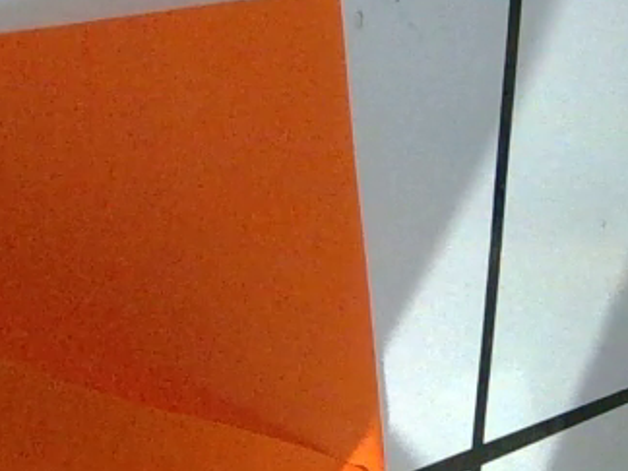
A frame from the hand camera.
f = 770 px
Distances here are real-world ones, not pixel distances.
How much is the distance from pixel (347, 330) to pixel (138, 458)?
3.6 cm
Is pixel (173, 86) or is pixel (485, 280) the farther one from the camera?
pixel (485, 280)
Which has the lower depth value, pixel (561, 378) or pixel (138, 458)?
pixel (138, 458)
